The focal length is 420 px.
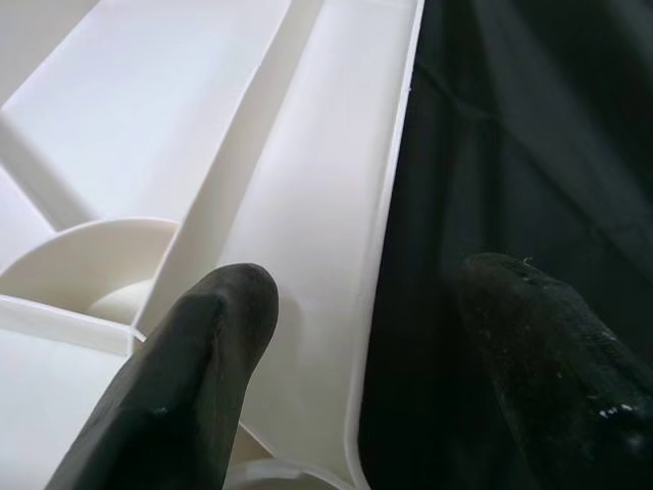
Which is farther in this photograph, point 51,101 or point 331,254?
point 51,101

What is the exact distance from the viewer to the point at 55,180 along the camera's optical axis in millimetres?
194

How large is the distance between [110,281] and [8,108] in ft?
0.536

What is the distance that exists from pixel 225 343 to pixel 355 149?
0.129m

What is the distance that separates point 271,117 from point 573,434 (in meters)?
0.172

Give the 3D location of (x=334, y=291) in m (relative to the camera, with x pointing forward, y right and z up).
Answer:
(0.131, 0.001, -0.015)

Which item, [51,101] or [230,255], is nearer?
[230,255]

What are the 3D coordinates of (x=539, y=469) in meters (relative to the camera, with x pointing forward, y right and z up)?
(0.065, 0.033, -0.036)

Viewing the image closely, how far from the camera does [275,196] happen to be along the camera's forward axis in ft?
0.543

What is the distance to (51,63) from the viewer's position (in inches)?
9.69

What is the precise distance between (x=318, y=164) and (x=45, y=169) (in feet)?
0.442

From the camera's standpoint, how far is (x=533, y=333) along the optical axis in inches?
2.76

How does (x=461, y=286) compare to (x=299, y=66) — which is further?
(x=299, y=66)

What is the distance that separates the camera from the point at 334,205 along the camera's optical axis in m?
0.160

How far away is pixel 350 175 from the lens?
0.171 meters

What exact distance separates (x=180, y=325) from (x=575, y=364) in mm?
62

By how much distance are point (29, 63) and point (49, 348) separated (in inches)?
7.85

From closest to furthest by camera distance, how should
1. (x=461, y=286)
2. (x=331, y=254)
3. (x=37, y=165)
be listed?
(x=461, y=286) < (x=331, y=254) < (x=37, y=165)

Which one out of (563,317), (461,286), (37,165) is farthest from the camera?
(37,165)

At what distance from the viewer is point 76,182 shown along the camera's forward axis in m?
0.193

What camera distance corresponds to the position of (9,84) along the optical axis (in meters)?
0.232

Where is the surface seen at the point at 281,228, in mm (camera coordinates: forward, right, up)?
(153, -18, 6)

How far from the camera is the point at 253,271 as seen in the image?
9.6 centimetres
